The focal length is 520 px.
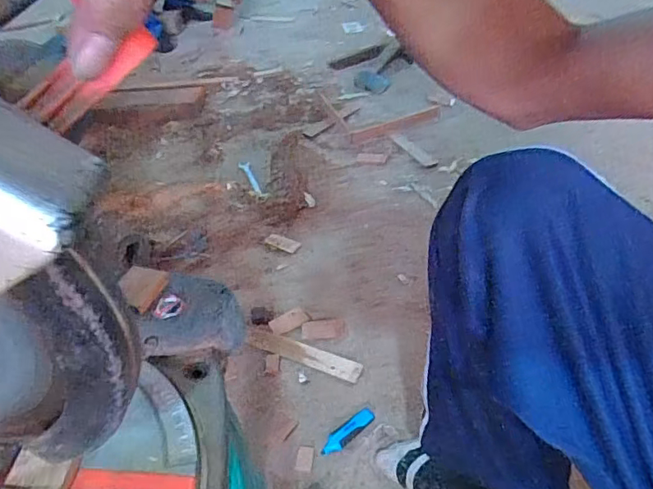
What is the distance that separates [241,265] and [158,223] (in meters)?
0.268

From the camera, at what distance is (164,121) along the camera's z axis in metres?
1.523

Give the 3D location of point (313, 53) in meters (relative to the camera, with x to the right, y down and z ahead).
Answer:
(-0.055, -0.725, 1.958)

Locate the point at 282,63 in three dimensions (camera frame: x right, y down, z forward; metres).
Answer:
(-0.164, -0.664, 1.883)

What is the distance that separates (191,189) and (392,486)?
90.9 centimetres

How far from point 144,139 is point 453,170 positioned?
2.829ft

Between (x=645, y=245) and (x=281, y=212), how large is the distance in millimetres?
896

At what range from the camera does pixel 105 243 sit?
42.49 inches

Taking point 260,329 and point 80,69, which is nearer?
point 80,69

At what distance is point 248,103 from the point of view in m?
1.649

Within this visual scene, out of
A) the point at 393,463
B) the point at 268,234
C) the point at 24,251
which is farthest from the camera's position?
the point at 268,234

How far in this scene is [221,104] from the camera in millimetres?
1651

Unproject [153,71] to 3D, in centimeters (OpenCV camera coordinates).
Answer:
(-61.4, -61.0, 177.1)

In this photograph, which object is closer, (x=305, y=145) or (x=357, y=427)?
(x=357, y=427)

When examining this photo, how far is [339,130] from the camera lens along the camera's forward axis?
1.505 meters

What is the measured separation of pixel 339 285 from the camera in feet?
3.440

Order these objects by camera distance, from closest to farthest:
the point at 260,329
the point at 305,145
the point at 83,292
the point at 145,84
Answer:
the point at 83,292 → the point at 260,329 → the point at 305,145 → the point at 145,84

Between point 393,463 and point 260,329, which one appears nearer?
point 393,463

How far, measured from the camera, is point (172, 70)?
6.065ft

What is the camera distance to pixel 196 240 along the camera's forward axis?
116.9cm

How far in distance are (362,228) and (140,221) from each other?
526 millimetres

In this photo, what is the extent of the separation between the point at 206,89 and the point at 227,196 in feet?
1.977

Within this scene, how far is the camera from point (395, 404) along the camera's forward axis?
833 millimetres
